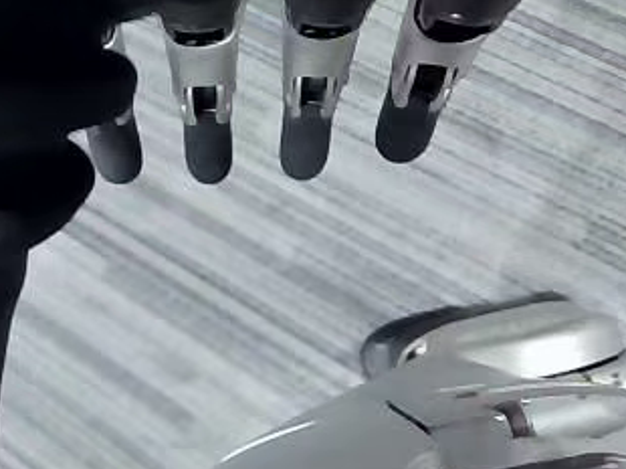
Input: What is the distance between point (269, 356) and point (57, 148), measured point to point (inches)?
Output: Estimated: 22.5 in.
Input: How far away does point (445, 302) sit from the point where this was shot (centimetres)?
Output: Approximately 59.7 cm.
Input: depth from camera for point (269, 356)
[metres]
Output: Its depth is about 0.615 m.
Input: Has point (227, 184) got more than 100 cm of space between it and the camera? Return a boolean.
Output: False
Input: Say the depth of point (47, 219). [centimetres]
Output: 6.0 cm or so.
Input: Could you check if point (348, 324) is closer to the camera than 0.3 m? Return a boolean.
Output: False
